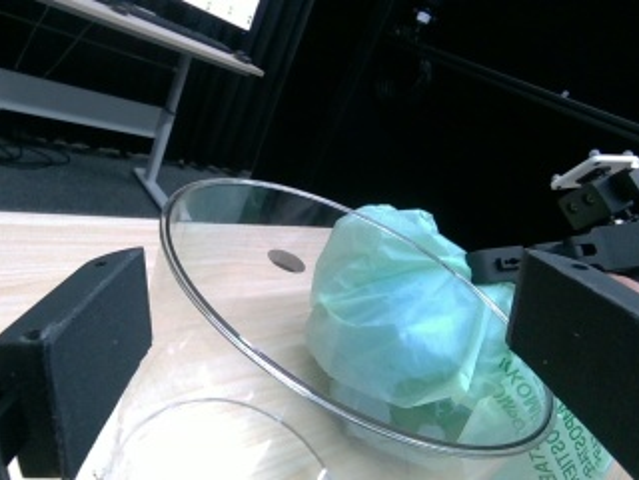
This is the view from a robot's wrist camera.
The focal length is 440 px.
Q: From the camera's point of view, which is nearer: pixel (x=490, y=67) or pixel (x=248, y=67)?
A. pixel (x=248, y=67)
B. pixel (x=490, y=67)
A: B. pixel (x=490, y=67)
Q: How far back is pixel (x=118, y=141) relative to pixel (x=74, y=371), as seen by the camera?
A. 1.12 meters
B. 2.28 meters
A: B. 2.28 meters
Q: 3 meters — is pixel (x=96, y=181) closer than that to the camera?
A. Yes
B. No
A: A. Yes
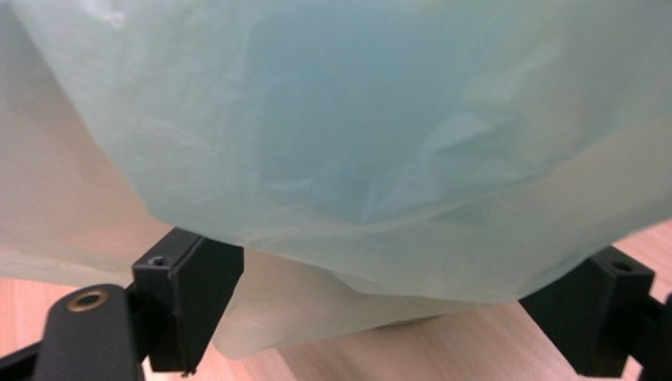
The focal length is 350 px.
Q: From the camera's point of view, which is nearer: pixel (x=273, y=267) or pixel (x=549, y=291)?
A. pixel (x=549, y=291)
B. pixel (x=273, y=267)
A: A. pixel (x=549, y=291)
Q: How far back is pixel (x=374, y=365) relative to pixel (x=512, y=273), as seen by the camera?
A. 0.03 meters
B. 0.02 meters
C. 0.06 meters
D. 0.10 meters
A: C. 0.06 meters
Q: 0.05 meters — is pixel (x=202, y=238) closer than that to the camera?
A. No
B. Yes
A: A. No
